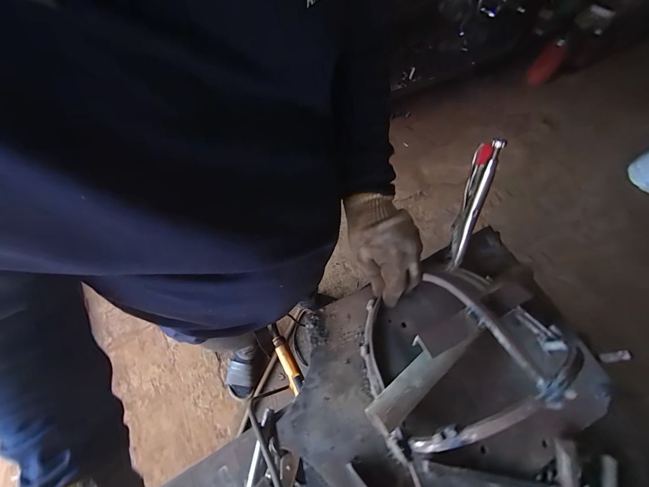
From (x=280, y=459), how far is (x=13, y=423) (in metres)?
0.45

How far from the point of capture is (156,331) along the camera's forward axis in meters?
1.15

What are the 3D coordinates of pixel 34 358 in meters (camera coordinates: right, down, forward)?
(-0.254, 0.100, 0.257)

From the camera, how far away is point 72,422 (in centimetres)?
27.0

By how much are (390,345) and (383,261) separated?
11.6cm

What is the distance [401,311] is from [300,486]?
0.41m

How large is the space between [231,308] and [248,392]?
87.4 cm

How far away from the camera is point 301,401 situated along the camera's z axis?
34.6 cm

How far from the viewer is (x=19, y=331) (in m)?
0.25

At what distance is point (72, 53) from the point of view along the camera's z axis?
0.423 ft

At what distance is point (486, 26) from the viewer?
1613 millimetres

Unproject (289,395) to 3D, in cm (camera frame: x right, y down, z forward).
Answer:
(-12.7, 54.7, 106.1)

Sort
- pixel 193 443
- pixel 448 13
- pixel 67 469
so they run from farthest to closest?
1. pixel 448 13
2. pixel 193 443
3. pixel 67 469

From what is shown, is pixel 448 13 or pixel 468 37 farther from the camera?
pixel 468 37

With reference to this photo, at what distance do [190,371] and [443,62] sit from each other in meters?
2.14

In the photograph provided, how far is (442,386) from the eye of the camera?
39.0cm

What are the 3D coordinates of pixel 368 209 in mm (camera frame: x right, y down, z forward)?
(56, -43, 372)

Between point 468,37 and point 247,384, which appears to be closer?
point 247,384

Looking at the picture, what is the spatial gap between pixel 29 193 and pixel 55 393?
237 mm

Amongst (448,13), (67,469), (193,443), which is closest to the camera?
(67,469)

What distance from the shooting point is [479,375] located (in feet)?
1.27

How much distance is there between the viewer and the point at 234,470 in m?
0.57

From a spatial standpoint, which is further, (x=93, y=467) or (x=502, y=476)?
(x=502, y=476)
